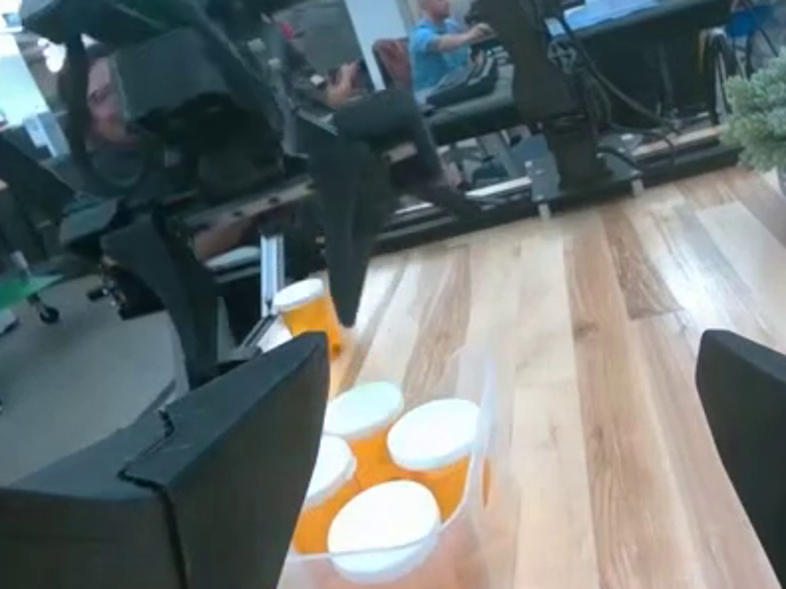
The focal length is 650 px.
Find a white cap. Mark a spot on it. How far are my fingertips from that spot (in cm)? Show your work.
Where the fingertips would meet: at (517, 356), depth ~ 10.9 cm
White cap: at (383, 532), depth ~ 25.4 cm
Forward = object depth - fingertip depth = 25.4 - 10.9 = 14.5 cm
Right of the fingertips ~ -3.9 cm
Down from the fingertips ~ 9.4 cm
Total distance = sqrt(forward**2 + right**2 + down**2) = sqrt(14.5**2 + (-3.9)**2 + 9.4**2) = 17.7 cm
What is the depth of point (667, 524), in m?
0.30
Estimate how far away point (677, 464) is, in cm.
33.3
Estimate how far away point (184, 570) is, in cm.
6.2
